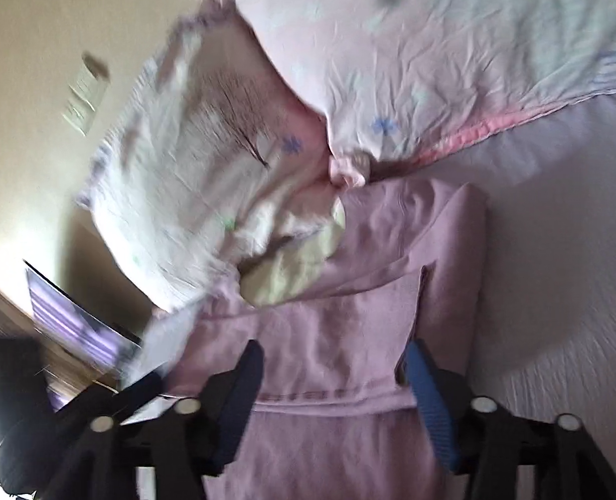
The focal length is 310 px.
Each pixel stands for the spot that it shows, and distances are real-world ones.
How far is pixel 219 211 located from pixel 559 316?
371 millimetres

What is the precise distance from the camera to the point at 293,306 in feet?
1.00

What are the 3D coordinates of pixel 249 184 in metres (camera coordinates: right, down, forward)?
(-0.071, -0.079, 0.362)

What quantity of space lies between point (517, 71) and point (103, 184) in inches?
24.28

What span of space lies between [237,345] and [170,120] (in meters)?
0.28

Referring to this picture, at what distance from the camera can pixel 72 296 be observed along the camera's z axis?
82.9cm

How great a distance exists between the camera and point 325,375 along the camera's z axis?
8.59 inches

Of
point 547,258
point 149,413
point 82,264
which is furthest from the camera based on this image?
point 82,264

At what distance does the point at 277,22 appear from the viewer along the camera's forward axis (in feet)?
0.77

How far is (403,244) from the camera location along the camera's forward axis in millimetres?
248

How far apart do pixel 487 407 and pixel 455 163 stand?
25.8 cm

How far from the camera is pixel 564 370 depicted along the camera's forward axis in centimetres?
10.5

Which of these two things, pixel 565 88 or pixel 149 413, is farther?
pixel 149 413

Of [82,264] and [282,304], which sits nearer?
[282,304]

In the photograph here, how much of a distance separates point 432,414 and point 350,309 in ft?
0.53

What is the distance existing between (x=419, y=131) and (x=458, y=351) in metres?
0.20

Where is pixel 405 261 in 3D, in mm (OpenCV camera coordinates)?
(75, 8, 231)

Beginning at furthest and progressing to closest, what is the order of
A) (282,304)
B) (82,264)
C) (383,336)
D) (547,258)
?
(82,264) > (282,304) > (383,336) > (547,258)

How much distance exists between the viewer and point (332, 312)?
0.26 m

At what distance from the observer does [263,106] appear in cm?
32.1

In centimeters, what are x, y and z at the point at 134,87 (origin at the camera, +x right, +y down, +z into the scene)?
(-24.3, -22.7, 33.3)

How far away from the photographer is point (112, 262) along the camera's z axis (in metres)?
0.91
